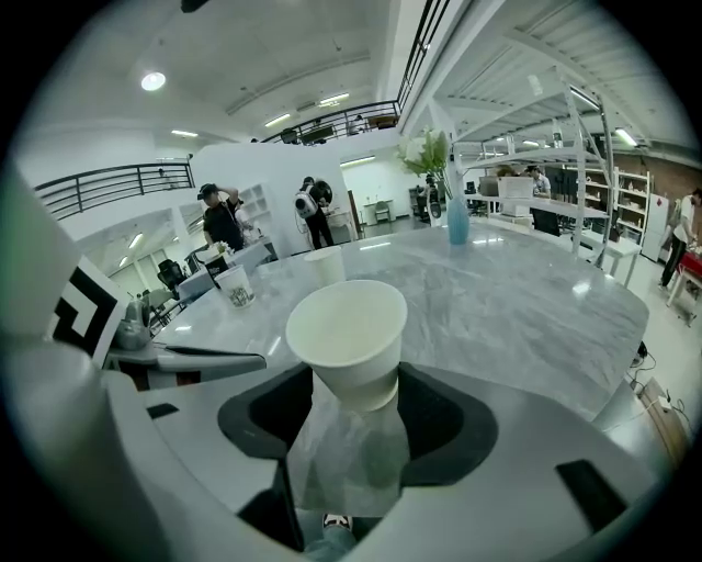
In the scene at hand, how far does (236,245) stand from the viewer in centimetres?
168.7

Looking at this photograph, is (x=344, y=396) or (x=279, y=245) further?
(x=279, y=245)

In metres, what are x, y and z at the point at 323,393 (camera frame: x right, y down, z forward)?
(-0.031, 0.106, 0.141)

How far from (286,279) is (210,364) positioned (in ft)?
1.208

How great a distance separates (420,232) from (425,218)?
4688mm

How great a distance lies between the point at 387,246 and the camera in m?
0.497

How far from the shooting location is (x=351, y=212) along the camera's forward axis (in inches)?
131.05

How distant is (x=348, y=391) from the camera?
0.081m

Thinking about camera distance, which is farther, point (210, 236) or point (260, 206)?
point (260, 206)

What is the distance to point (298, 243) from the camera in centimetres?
367.3

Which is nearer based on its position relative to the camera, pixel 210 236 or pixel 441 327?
pixel 441 327

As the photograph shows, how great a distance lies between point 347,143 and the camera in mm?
3795

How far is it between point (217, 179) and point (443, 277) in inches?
195.65

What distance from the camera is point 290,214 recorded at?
340.1 cm

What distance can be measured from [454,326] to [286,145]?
4.331m

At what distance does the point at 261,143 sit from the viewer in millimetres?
2717

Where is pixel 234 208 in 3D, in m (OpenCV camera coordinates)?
(-1.428, -0.892, 1.607)
